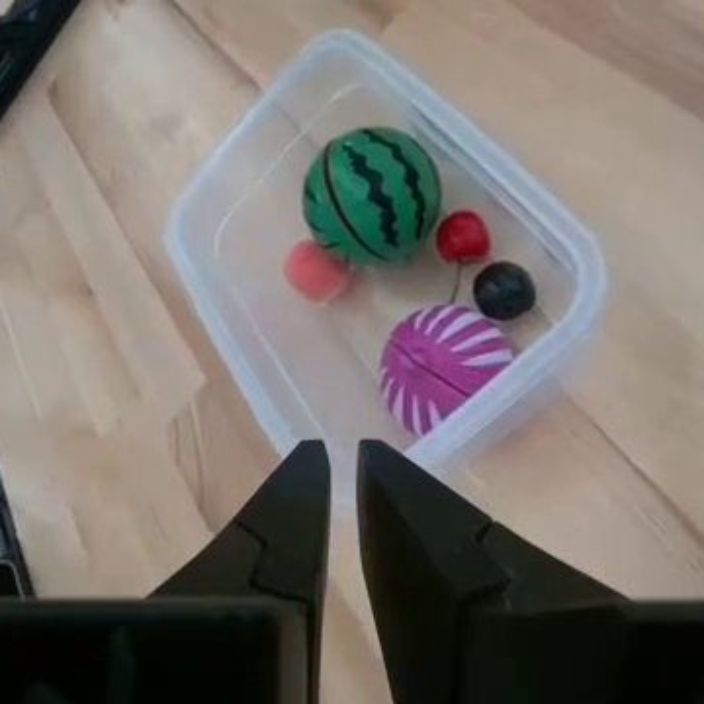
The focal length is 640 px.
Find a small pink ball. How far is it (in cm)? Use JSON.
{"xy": [317, 274], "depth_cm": 31.2}
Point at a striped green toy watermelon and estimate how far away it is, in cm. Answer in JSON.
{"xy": [374, 182], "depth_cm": 26.2}
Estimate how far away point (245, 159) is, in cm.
29.1
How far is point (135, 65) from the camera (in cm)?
49.9
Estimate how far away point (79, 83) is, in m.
0.544
